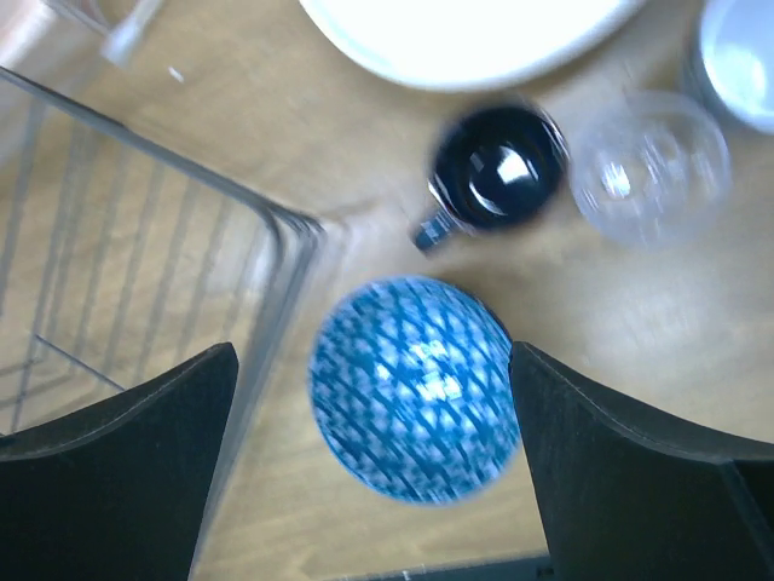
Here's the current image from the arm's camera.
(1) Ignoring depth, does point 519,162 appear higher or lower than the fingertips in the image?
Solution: Higher.
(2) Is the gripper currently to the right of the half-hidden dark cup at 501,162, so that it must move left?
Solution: No.
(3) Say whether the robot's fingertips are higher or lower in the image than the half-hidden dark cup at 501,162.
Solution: Lower.
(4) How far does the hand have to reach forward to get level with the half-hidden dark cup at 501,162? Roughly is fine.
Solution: Approx. 12 centimetres.
